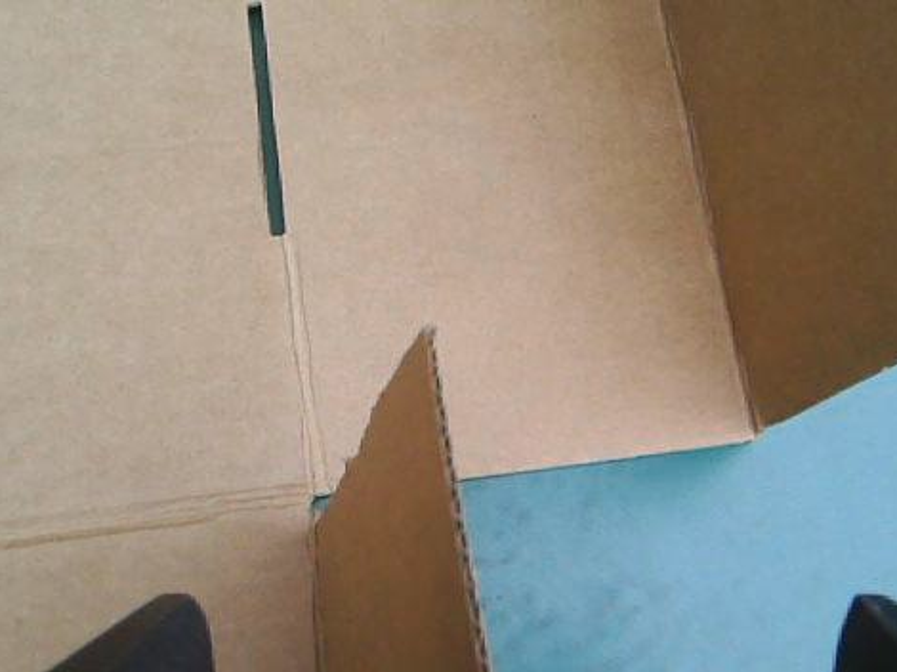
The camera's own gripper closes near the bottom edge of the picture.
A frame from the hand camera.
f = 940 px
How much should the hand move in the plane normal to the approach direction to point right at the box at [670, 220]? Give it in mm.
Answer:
Shift 38 millimeters right and 35 millimeters up.
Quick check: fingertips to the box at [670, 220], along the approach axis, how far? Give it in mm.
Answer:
The box at [670, 220]: 135 millimeters.
